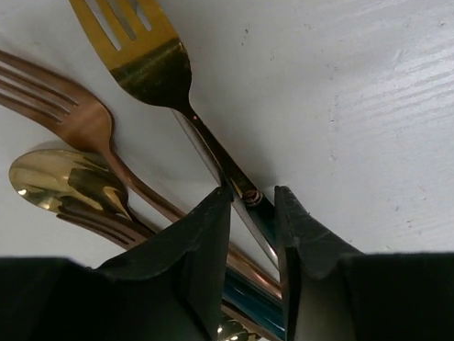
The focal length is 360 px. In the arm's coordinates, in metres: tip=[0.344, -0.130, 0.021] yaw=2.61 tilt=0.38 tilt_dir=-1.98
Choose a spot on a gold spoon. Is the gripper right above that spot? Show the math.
Gold spoon: at (69, 183)
Going straight down, the gripper lands at: (250, 190)
Offset right in the picture ≈ -0.072 m
Offset up in the picture ≈ 0.008 m
Picture right, in the arm's axes = (cos(yaw), sin(yaw)) = (cos(2.61), sin(2.61)) = (-0.862, 0.507)
Picture up, in the arm's axes = (-sin(yaw), cos(yaw)) = (-0.507, -0.862)
Move = offset right × picture right + offset up × picture up = -0.072 × (-0.862, 0.507) + 0.008 × (-0.507, -0.862) = (0.058, -0.043) m
Goal = tip + move = (0.344, -0.130) + (0.058, -0.043) = (0.402, -0.173) m
Distance to move = √(0.058² + (-0.043)²) = 0.072 m
Lined up (within 0.02 m)? 0.072 ≥ 0.02, so no
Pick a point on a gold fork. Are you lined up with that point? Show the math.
Gold fork: at (148, 62)
Going straight down, the gripper lands at: (250, 190)
Offset right in the picture ≈ -0.031 m
Offset up in the picture ≈ 0.057 m
Picture right, in the arm's axes = (cos(yaw), sin(yaw)) = (cos(2.61), sin(2.61)) = (-0.862, 0.507)
Picture up, in the arm's axes = (-sin(yaw), cos(yaw)) = (-0.507, -0.862)
Move = offset right × picture right + offset up × picture up = -0.031 × (-0.862, 0.507) + 0.057 × (-0.507, -0.862) = (-0.002, -0.065) m
Goal = tip + move = (0.344, -0.130) + (-0.002, -0.065) = (0.342, -0.195) m
Distance to move = √((-0.002)² + (-0.065)²) = 0.065 m
Lined up (within 0.02 m)? 0.065 ≥ 0.02, so no
